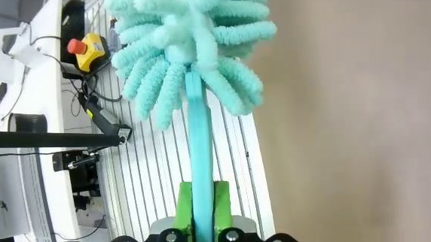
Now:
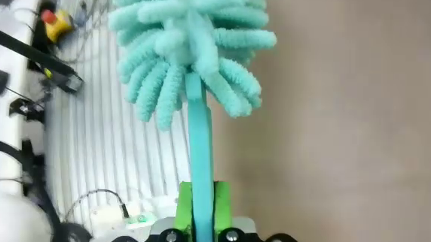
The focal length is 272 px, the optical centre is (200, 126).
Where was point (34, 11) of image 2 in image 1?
[58, 37]
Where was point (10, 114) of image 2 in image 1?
[56, 169]
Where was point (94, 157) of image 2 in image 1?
[156, 218]
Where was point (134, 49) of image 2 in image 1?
moved
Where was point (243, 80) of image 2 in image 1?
moved
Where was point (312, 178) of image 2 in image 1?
out of view
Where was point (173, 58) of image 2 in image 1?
moved
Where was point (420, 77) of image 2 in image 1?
out of view
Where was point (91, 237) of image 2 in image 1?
out of view
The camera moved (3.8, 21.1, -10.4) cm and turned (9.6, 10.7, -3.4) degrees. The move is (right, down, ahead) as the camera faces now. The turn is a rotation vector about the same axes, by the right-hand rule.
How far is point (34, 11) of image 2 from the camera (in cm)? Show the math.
In image 1: (58, 37)
Lens distortion: too large to triangulate
Depth: about 72.8 cm
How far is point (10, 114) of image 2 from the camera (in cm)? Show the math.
In image 1: (56, 169)
Lens distortion: too large to triangulate
Depth: about 61.6 cm
